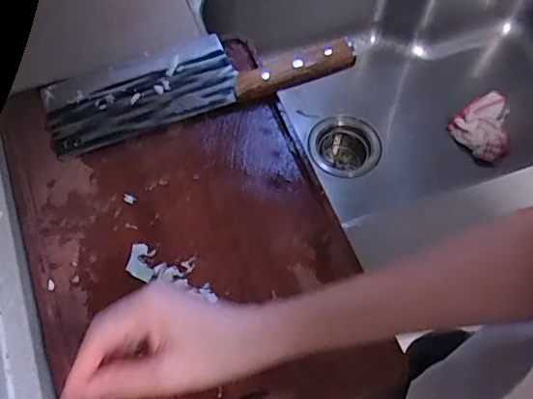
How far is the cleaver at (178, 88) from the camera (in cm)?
54.5
